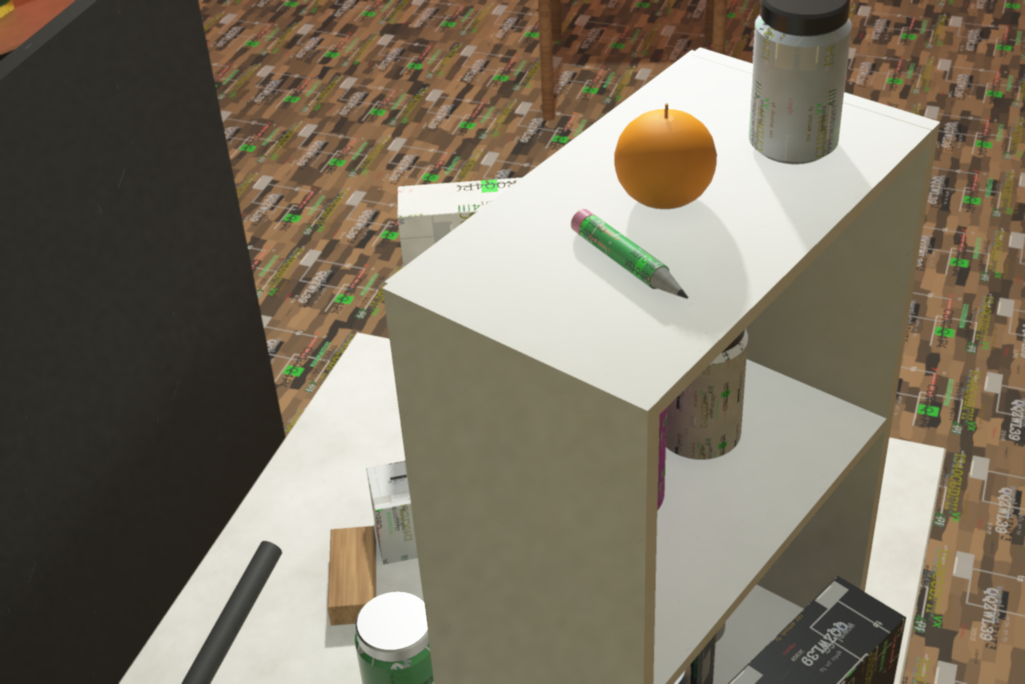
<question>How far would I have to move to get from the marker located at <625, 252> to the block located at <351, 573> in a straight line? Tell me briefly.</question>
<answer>~2.1 feet</answer>
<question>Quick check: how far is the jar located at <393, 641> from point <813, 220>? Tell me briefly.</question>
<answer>Roughly 1.6 feet in a straight line.</answer>
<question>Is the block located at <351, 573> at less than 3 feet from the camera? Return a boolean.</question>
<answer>False</answer>
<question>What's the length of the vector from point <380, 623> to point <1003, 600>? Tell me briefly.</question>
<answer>Around 4.4 feet.</answer>
